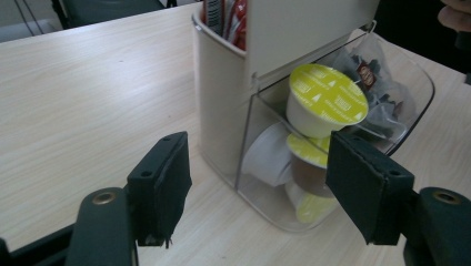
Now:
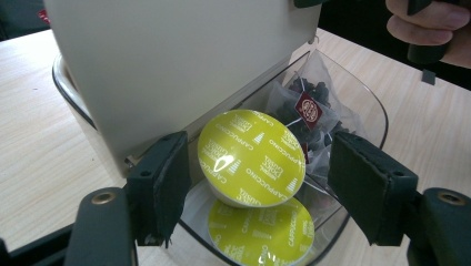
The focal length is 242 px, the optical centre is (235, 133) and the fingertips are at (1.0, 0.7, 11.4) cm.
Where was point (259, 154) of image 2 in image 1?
[334, 93]
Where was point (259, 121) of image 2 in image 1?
[331, 73]
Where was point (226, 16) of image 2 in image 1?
out of view
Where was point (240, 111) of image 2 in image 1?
[316, 65]
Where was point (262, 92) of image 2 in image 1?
[328, 58]
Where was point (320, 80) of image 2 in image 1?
[373, 58]
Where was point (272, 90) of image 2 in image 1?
[336, 58]
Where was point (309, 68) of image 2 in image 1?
[365, 47]
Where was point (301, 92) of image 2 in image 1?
[359, 63]
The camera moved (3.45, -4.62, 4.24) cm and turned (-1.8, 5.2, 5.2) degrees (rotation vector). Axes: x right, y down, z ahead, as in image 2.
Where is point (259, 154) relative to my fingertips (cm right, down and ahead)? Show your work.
Match in image 1: (334, 93)
Lens distortion: small
With the camera's turn undone = (334, 93) rotated by (1.8, -5.2, -5.2) degrees = (306, 79)
Shift in y = 79 - 154 = -75 px
Pixels from centre = 79 - 133 = -54 px
Depth = (focal length * move down - pixels from centre * move ahead) / shift = (242 * (-4.62) - (-54) * 4.24) / (-75) = (-1118.04 - (-228.96)) / (-75) = -889.08 / (-75) = 11.9 cm
Right of the camera = (x - centre x) * depth / focal length = (259 - 235) * 11.9 / 242 = 1.2 cm
Down from the camera = (y - centre y) * depth / focal length = (154 - 133) * 11.9 / 242 = 1.0 cm
From the fingertips = (right, down, depth) - fingertips = (1.2, 1.0, 11.9) - (1.0, 0.7, 11.4) = (0.2, 0.3, 0.5) cm
Would the fingertips close on that exact spot? yes
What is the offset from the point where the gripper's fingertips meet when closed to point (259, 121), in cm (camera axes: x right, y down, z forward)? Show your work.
Match in image 1: (331, 73)
Lens distortion: small
With the camera's turn undone = (331, 73) rotated by (1.8, -5.2, -5.2) degrees = (301, 59)
Shift in y = 59 - 121 = -62 px
Pixels from centre = 59 - 133 = -74 px
Depth = (focal length * move down - pixels from centre * move ahead) / shift = (242 * (-4.62) - (-74) * 4.24) / (-62) = (-1118.04 - (-313.76)) / (-62) = -804.28 / (-62) = 13.0 cm
Right of the camera = (x - centre x) * depth / focal length = (259 - 235) * 13.0 / 242 = 1.3 cm
Down from the camera = (y - centre y) * depth / focal length = (121 - 133) * 13.0 / 242 = -0.6 cm
From the fingertips = (right, down, depth) - fingertips = (1.3, -0.6, 13.0) - (1.0, 0.7, 11.4) = (0.3, -1.3, 1.6) cm
Would the fingertips close on that exact spot? no
